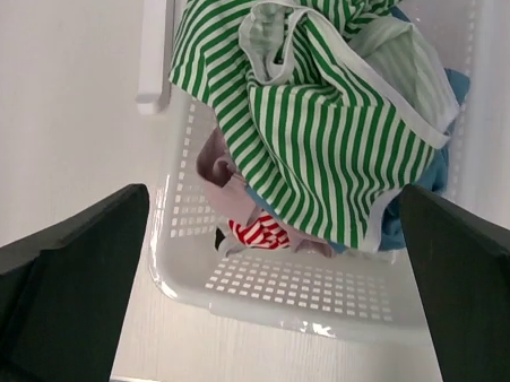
- After going 3 centimetres forward, am I still short of the basket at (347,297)? Answer yes or no.
- Yes
- Gripper needs to go left or right to reach the basket? Tell me briefly.
- Right, that's it.
- If we only count the gripper's forward direction, how far is the cloth at (304,111) from the fingertips? Tell me briefly.
- That'd be 13.3 centimetres.
- In which lateral direction, left or right, does the cloth at (304,111) sit relative to the gripper? Tell me briefly.
- Right, no doubt.
